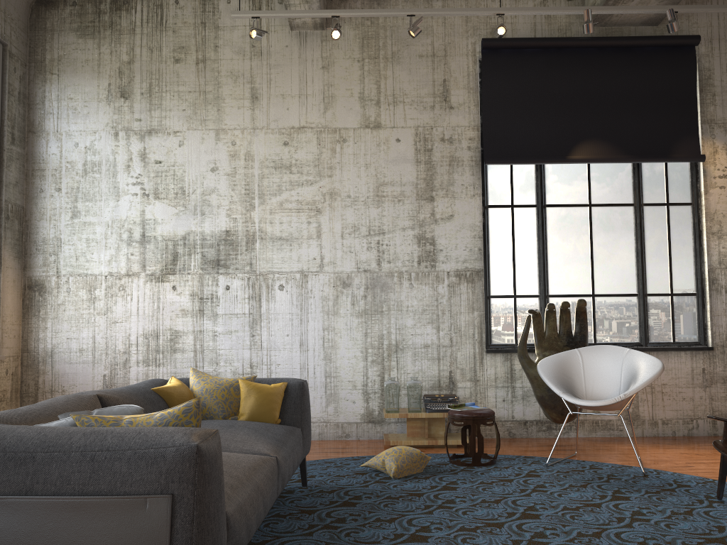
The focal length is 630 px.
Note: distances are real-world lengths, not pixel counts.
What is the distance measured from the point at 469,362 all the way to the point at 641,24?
434 cm

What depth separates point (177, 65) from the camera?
23.7ft

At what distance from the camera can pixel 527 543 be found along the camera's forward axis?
135 inches

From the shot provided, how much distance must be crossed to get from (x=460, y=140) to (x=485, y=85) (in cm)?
69

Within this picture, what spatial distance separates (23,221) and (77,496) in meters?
6.11

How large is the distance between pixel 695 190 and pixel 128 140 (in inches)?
256

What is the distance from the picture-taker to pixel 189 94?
7.21 m

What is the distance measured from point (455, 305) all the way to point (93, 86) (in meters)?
4.83

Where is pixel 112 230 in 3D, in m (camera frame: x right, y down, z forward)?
(-2.83, -0.70, 7.10)

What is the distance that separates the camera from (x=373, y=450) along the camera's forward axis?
629cm

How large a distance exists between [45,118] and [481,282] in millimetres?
5303

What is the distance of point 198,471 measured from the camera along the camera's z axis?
200 centimetres

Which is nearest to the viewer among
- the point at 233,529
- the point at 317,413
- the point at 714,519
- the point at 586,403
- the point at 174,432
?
the point at 174,432

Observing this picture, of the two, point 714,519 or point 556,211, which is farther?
point 556,211

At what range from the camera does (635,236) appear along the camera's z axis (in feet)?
23.6

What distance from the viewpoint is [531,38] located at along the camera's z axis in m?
7.09

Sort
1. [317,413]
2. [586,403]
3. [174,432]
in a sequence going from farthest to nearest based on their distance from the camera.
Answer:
[317,413]
[586,403]
[174,432]

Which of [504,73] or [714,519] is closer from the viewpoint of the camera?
[714,519]

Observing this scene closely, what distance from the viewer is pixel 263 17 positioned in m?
6.21

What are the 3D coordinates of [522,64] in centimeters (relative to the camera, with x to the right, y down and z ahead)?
(181, -261, 718)

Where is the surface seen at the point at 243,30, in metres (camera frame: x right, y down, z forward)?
(-1.39, -3.03, 7.26)

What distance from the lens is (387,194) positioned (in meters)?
7.12

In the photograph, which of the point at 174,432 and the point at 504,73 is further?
the point at 504,73
